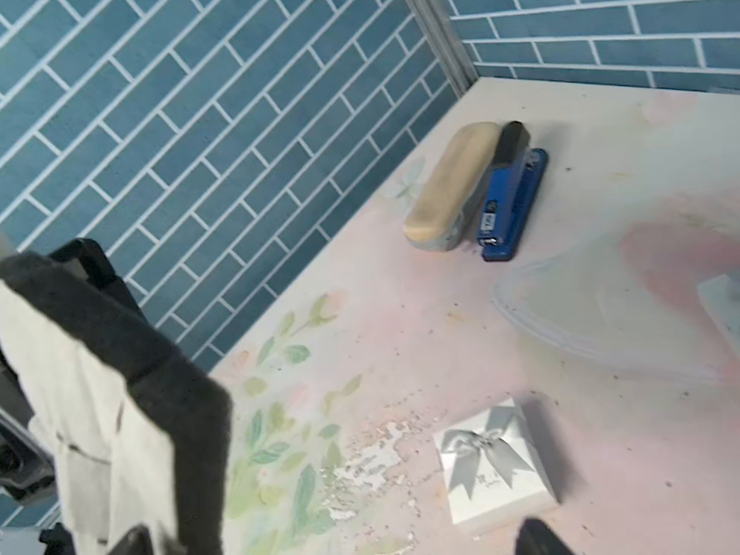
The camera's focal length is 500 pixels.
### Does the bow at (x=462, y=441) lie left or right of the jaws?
The bow at (x=462, y=441)? right.

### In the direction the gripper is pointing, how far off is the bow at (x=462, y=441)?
Still 23.4 centimeters.

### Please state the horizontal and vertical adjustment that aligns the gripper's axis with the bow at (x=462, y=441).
Move 10.8 centimeters to the right and 21.4 centimeters down.

